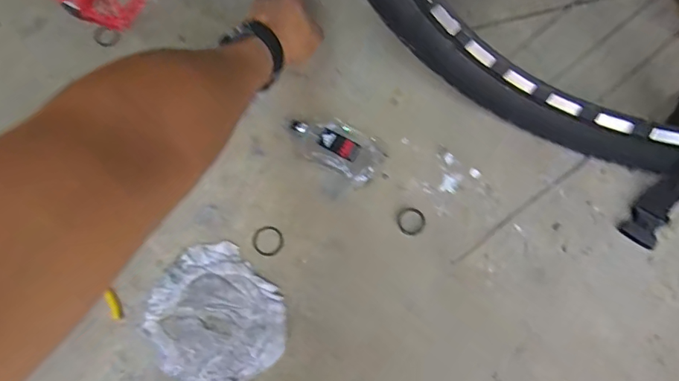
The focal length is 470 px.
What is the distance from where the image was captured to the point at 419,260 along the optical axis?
574mm

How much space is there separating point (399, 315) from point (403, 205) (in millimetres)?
133

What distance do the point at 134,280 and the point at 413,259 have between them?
339mm

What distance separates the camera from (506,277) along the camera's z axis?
22.10 inches

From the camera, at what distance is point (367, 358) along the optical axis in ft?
1.798

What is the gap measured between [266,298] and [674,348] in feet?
1.546

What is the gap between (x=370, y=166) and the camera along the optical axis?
0.597m

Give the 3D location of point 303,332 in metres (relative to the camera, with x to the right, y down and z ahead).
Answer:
(-0.042, 0.167, 0.554)

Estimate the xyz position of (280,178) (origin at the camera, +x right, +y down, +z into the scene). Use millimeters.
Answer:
(-75, -16, 600)

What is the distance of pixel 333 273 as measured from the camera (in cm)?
57.7

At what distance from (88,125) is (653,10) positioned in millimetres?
681

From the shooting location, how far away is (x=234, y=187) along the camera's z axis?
59.5cm

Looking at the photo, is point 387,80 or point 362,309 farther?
point 387,80

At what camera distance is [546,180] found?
0.593 metres

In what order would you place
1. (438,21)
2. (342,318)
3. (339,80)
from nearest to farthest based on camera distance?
1. (438,21)
2. (342,318)
3. (339,80)

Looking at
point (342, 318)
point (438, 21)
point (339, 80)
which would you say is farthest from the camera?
point (339, 80)

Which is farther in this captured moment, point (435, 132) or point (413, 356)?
point (435, 132)

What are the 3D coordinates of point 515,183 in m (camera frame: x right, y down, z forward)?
(0.222, -0.009, 0.592)

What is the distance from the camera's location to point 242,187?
1.952 feet

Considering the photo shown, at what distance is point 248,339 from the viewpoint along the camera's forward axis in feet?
1.760

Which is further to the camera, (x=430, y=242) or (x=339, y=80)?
(x=339, y=80)

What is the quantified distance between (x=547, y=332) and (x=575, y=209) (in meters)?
0.155

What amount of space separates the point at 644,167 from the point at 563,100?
0.135 meters
